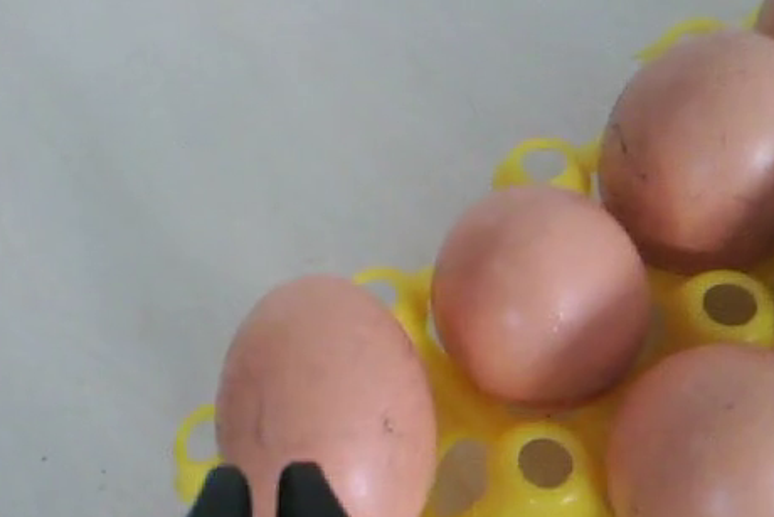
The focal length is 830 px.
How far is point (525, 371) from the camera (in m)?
0.146
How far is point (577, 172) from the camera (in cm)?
18.1
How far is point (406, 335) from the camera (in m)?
0.158
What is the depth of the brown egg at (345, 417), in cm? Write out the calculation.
True size ≈ 3.9 cm
Edge pixels: (216, 417), (434, 417)
Size in pixels = 434 - 216 = 218 px
Distance = focal length × true size / size in pixels = 830 × 3.9 / 218 = 14.8 cm
